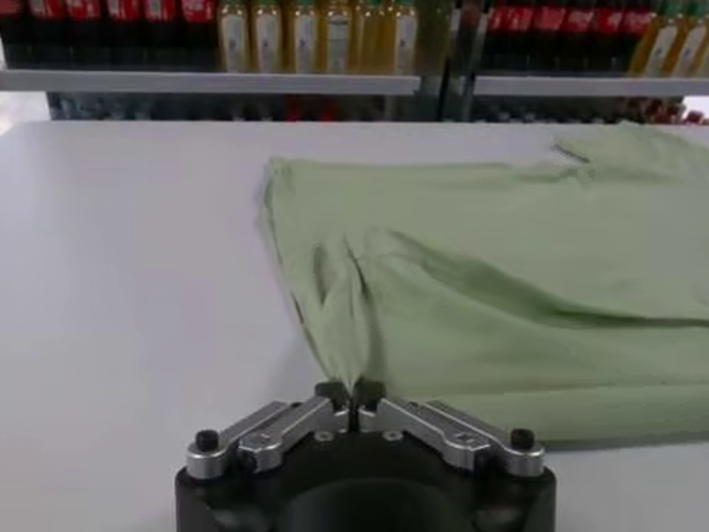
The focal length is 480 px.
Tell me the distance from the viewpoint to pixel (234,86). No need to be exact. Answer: 39 in.
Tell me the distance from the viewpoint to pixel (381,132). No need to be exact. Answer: 21 in.
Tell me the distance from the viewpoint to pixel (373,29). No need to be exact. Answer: 40 in.
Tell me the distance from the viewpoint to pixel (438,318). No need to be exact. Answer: 11 in.
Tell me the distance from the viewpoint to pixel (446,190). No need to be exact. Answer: 16 in.
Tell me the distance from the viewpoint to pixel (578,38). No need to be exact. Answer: 44 in.
